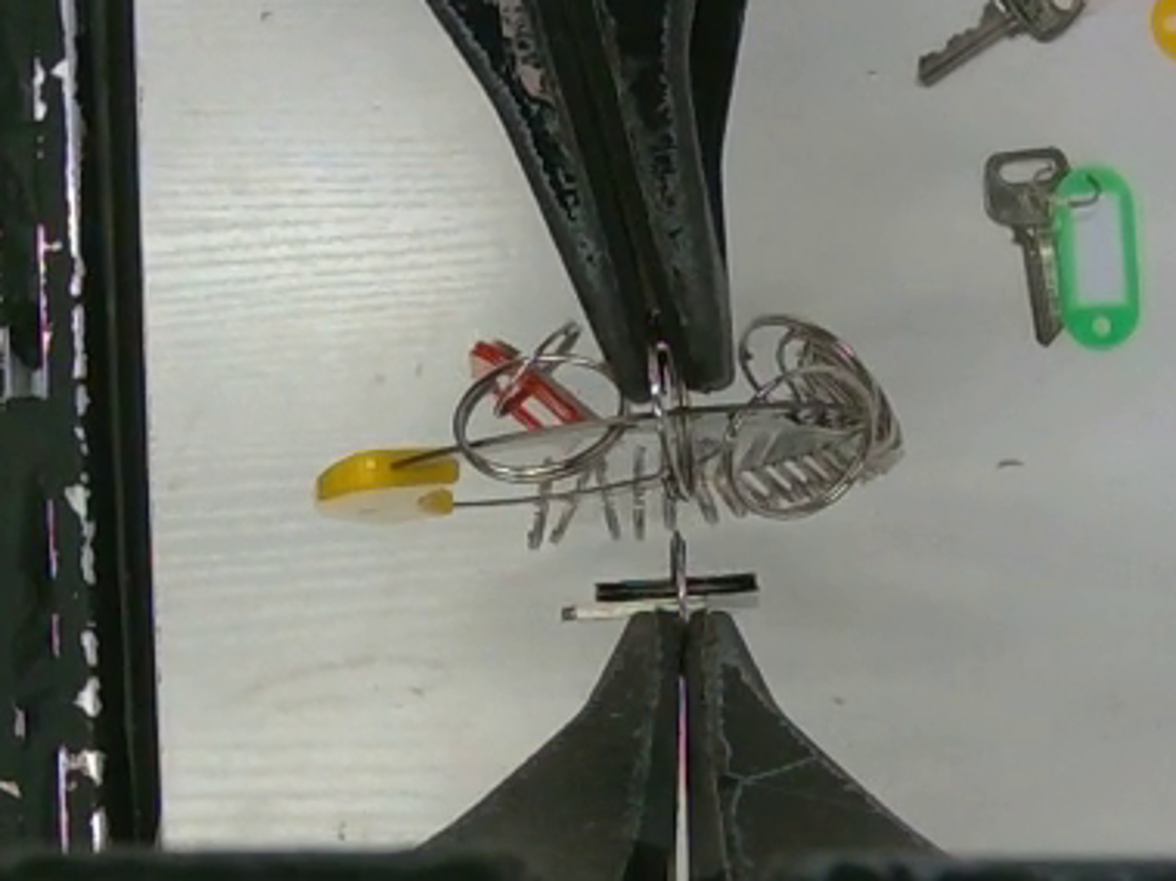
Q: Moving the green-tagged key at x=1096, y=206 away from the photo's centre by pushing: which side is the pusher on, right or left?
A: left
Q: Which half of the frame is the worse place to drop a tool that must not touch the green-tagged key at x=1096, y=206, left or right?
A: right
